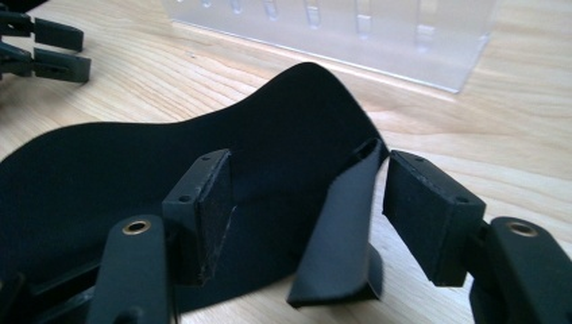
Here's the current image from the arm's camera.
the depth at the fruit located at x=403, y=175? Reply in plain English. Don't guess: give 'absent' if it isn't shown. absent
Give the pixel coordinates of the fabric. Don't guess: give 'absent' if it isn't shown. x=135, y=168
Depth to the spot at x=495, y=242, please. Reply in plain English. The spot at x=495, y=242 appears at a camera distance of 2.5 in.
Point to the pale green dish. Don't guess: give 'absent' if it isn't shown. absent
